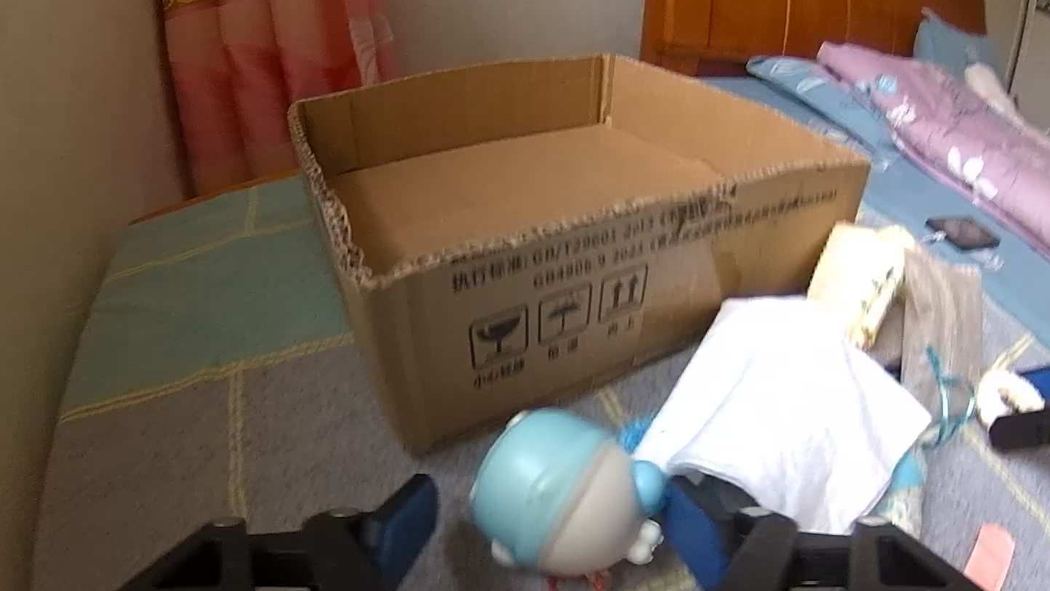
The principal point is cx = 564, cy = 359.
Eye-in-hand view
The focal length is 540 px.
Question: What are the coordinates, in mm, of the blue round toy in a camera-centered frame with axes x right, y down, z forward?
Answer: (2, 37, 136)

